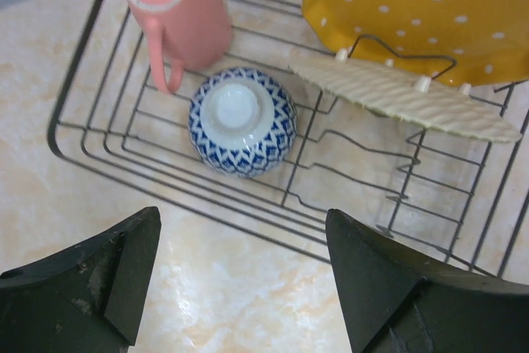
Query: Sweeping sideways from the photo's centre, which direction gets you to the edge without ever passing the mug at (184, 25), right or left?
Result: Right.
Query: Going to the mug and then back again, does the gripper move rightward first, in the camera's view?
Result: No.
